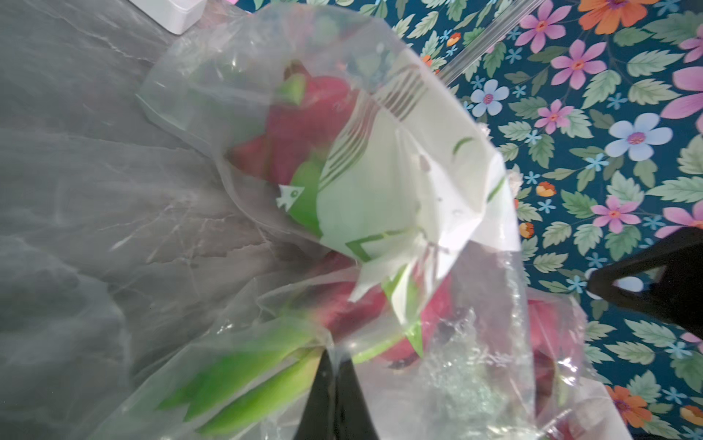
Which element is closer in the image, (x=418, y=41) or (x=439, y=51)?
(x=418, y=41)

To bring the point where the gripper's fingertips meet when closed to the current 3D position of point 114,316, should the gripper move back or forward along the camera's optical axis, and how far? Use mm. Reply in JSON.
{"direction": "forward", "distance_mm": 25}

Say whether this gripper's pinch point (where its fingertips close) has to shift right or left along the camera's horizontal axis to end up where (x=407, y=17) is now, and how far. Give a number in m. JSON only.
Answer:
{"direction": "right", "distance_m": 0.134}

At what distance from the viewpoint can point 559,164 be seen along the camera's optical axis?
601 mm

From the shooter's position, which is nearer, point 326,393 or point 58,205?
point 326,393

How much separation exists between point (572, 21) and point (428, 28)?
336mm

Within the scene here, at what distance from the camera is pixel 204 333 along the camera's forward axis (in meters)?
0.142

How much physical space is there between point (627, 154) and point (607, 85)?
5.72 inches

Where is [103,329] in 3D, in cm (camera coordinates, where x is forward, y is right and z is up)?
(11.6, -11.2, -4.8)

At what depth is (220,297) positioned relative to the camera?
0.516 ft

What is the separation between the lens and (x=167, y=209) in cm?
15.8

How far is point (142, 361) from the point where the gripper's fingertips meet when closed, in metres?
0.101

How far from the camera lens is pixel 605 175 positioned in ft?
1.818

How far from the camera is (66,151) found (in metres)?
0.136

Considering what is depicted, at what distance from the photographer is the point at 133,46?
0.195 metres

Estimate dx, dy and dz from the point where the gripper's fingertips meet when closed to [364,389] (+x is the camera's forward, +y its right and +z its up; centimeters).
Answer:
(6.8, 1.7, -5.4)

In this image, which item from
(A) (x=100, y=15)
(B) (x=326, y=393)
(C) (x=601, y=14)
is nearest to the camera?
(B) (x=326, y=393)

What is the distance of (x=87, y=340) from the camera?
111 mm

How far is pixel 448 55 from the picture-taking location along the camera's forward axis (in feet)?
2.159

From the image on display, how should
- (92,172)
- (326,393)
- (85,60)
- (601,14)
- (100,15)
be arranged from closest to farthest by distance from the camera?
(326,393) → (92,172) → (85,60) → (100,15) → (601,14)

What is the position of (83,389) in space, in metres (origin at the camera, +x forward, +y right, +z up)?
(0.104, -0.109, -0.067)

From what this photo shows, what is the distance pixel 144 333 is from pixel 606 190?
0.834 meters

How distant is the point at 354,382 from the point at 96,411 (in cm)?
11.6

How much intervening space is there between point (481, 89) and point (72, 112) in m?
0.822

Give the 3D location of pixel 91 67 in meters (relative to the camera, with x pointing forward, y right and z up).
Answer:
(0.165, -0.167, 0.097)

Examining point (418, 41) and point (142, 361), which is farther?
point (418, 41)
